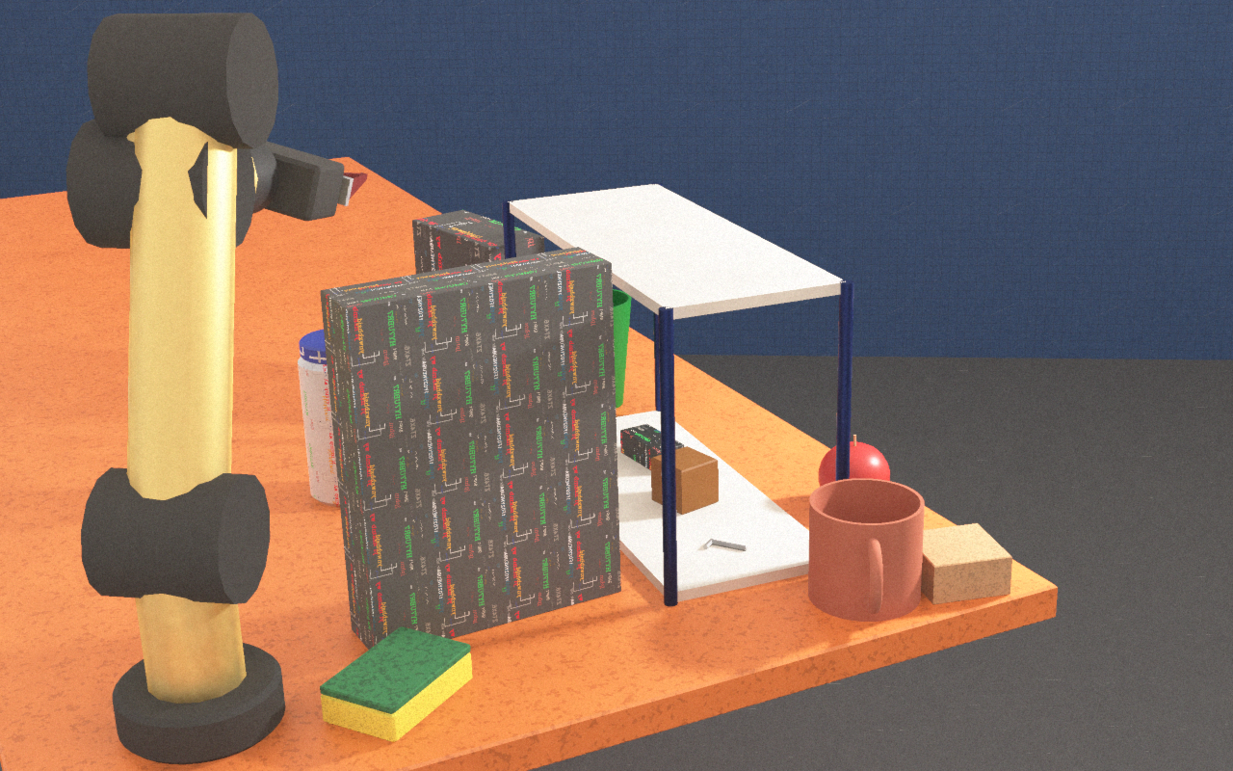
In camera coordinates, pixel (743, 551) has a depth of 1.4 m.
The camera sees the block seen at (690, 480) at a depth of 1.4 m.
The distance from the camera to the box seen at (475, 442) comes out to 1.2 m.
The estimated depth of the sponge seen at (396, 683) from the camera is 1.1 m.
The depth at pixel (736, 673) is 1.2 m.
